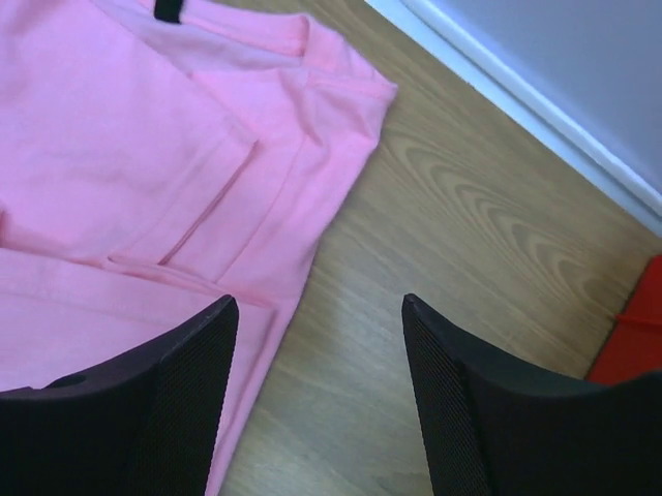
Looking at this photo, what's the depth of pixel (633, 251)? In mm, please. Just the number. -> 279
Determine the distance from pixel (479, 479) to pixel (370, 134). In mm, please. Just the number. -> 211
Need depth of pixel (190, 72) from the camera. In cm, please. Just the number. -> 23.5
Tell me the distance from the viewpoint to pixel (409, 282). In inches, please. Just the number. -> 10.0
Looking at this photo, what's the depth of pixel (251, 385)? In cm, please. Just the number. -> 23.6
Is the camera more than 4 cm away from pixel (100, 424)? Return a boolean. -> true
